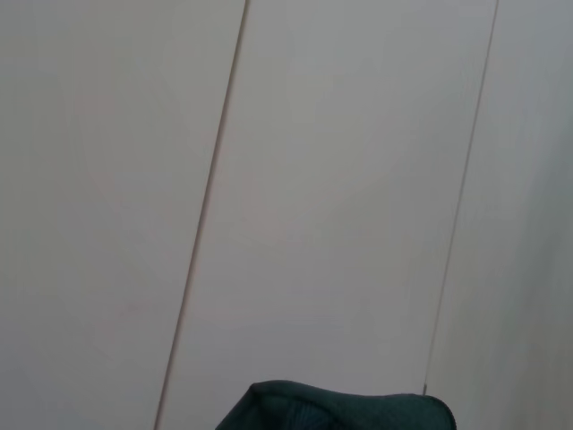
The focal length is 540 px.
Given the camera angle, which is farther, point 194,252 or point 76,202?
point 194,252

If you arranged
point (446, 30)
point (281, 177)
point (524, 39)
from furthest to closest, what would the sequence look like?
point (524, 39)
point (446, 30)
point (281, 177)

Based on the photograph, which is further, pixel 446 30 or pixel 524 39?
pixel 524 39

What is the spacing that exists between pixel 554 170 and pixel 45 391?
0.793 meters

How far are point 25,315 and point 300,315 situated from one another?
226mm

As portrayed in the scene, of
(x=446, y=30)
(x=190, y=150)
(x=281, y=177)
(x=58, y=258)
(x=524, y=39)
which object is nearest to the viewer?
(x=58, y=258)

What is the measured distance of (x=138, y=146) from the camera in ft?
1.081

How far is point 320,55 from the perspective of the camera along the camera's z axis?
0.437m

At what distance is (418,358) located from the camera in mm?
614

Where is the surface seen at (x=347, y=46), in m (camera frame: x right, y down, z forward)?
(0.056, -0.144, 0.460)

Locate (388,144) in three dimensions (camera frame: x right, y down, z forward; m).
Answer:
(0.102, -0.069, 0.521)

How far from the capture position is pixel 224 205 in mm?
384

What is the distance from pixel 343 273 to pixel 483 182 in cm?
28.1

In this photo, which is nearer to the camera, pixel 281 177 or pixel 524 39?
pixel 281 177

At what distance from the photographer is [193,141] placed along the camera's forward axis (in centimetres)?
35.8

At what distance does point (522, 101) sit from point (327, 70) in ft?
1.322

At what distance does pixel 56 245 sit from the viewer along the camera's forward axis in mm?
302

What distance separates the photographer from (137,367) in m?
0.349

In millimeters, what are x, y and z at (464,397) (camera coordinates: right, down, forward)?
(237, 232, 711)

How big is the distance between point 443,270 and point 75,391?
1.440ft

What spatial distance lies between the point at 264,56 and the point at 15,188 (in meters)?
0.196

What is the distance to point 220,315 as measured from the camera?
0.394 meters

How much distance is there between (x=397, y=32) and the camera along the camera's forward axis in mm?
509
